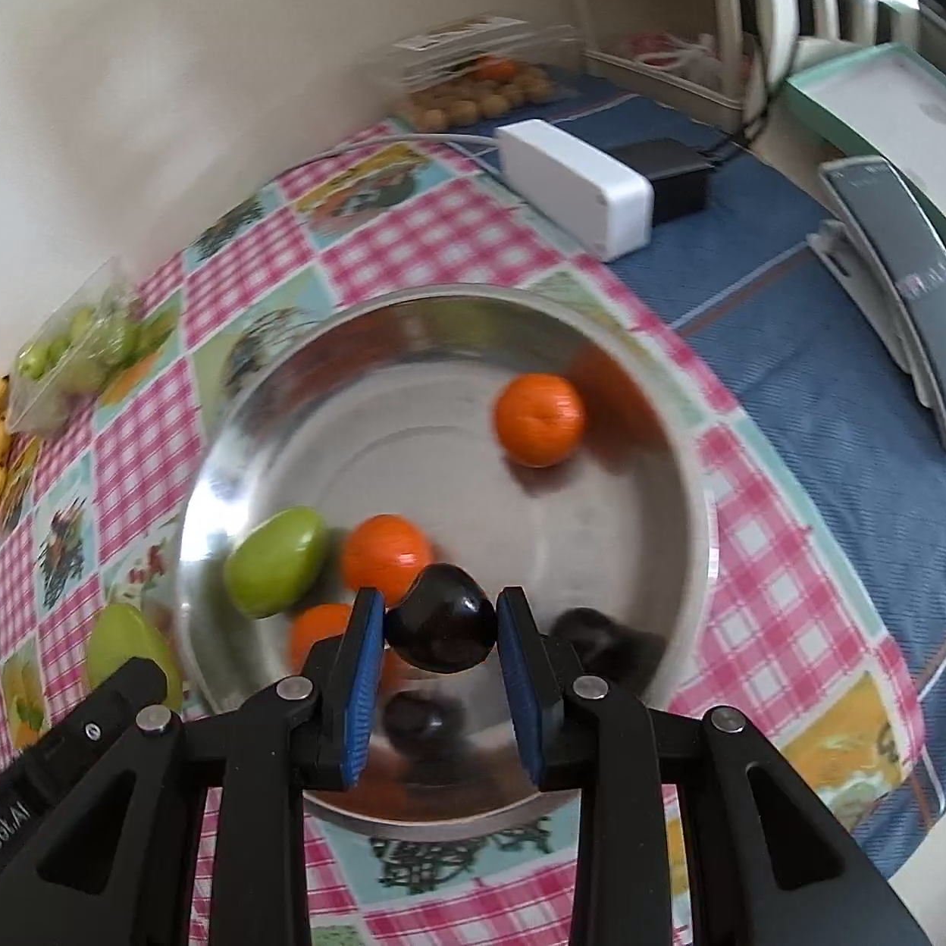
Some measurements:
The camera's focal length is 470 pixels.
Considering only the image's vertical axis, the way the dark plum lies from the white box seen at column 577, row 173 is down.
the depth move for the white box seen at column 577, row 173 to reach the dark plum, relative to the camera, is closer
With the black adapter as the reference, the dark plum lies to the left in the picture.
